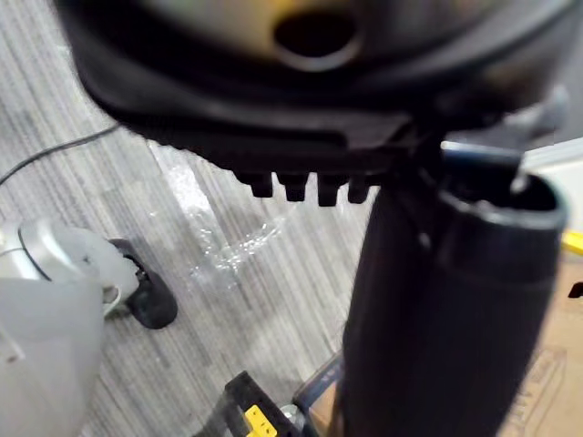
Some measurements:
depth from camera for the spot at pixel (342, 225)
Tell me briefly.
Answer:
The depth is 81.6 centimetres.
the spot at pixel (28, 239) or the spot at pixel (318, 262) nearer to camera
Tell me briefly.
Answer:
The spot at pixel (28, 239), by the look of it.
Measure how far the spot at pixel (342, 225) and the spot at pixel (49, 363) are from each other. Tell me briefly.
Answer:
It's about 72.2 centimetres.
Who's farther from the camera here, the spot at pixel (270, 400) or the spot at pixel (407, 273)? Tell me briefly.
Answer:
It's the spot at pixel (270, 400).
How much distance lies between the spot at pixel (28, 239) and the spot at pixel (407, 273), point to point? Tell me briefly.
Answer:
About 30.2 centimetres, straight-line.
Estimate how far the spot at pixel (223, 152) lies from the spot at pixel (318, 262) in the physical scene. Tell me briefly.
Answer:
That's roughly 70.9 centimetres.
